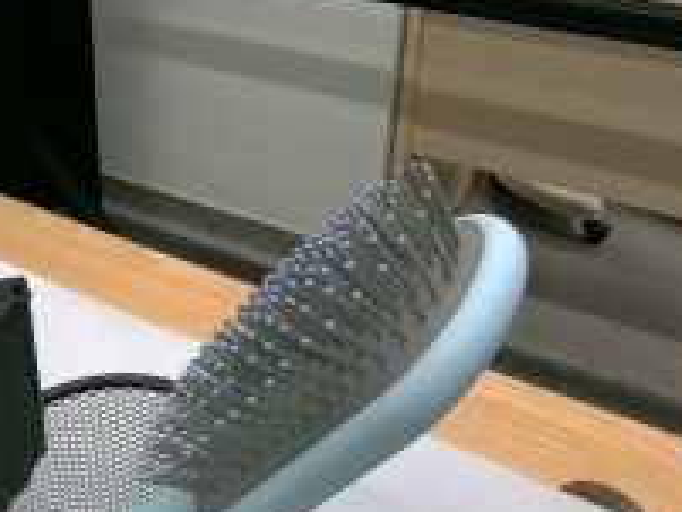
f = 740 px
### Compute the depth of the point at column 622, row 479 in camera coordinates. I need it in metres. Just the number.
0.40

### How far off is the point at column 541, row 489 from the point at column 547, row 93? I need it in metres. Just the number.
1.07

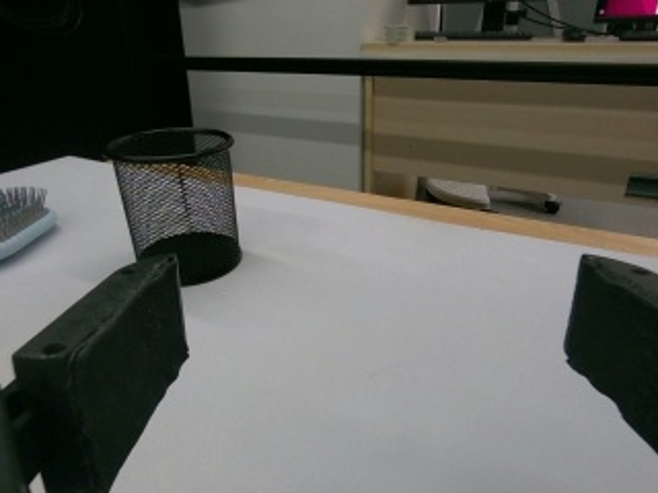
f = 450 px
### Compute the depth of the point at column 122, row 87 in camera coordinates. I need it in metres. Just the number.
1.50

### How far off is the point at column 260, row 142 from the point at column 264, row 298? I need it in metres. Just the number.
1.49

